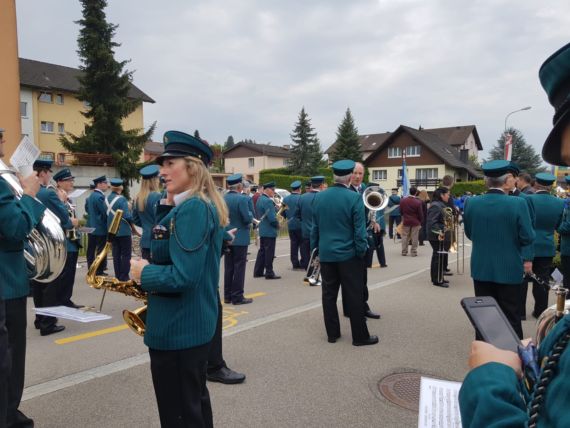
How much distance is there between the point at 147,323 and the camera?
2.32 metres

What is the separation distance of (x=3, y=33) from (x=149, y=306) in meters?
22.6

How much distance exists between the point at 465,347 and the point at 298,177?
35245 millimetres

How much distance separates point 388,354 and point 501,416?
388 centimetres

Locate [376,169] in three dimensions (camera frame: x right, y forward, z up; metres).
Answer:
(11.57, 51.66, 5.59)

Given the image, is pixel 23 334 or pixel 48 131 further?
pixel 48 131

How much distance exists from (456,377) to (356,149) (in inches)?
1844

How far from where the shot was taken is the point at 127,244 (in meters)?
8.30

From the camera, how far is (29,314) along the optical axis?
6457 mm

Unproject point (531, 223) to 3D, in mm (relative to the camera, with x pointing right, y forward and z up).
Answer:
(2716, 4523, -103)

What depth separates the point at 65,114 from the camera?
39.0 m

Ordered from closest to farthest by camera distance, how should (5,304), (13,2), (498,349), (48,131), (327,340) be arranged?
(498,349)
(5,304)
(327,340)
(13,2)
(48,131)

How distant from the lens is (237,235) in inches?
292

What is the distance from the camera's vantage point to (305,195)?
9.86m

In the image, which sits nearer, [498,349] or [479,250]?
[498,349]

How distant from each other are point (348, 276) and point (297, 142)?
153 feet

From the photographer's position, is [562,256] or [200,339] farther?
[562,256]

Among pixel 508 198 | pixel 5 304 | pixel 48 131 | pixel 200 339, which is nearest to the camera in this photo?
pixel 200 339

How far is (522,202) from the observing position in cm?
420

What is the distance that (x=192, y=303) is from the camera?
231 centimetres

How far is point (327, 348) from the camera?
4.91 metres

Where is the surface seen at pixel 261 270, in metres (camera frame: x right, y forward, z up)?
(-0.56, 9.53, -1.31)

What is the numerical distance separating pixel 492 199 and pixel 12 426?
15.2 feet
